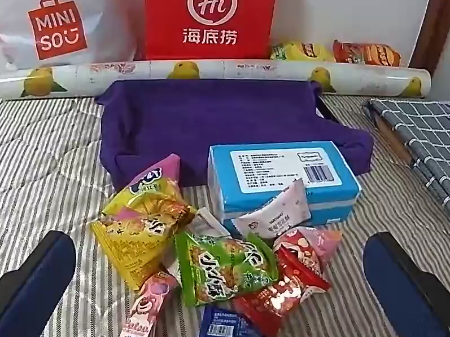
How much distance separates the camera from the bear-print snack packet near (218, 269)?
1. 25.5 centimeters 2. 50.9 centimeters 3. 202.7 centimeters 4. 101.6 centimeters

1

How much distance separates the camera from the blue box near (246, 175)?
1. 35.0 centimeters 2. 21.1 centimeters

1

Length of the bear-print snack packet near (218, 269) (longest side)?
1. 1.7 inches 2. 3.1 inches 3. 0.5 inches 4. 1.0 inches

2

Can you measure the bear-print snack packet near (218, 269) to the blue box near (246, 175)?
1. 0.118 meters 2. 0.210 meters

1

